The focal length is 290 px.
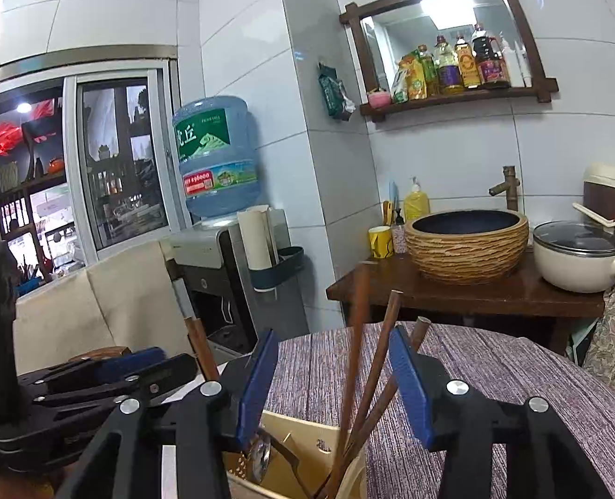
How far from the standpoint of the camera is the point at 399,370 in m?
0.098

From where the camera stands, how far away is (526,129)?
0.714m

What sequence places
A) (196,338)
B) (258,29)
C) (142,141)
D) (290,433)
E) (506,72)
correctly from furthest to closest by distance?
(142,141) > (258,29) > (506,72) > (196,338) > (290,433)

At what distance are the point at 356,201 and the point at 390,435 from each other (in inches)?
32.93

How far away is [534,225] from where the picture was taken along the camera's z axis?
2.602 feet

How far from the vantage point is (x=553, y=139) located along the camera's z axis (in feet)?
2.155

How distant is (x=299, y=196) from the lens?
0.911m

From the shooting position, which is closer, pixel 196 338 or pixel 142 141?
pixel 196 338

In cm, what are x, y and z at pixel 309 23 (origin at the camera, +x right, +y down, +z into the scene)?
(-1.6, -82.7, 80.4)

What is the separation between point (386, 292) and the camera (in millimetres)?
752

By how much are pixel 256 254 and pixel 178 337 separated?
516mm

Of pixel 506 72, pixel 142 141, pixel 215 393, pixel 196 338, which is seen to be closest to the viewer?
pixel 215 393

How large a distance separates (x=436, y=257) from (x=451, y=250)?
0.051 m

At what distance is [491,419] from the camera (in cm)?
5.9

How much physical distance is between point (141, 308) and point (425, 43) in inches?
56.72

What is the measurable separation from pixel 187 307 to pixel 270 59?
93.9 cm

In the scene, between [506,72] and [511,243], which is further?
[506,72]

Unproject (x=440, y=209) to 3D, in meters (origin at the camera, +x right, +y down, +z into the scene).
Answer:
(0.509, -0.160, 1.014)

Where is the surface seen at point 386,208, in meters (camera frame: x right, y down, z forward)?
(0.310, -0.166, 1.103)

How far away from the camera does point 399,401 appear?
36.1cm

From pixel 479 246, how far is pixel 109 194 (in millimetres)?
1187

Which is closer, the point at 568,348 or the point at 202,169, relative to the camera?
the point at 568,348

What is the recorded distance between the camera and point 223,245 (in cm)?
77.9
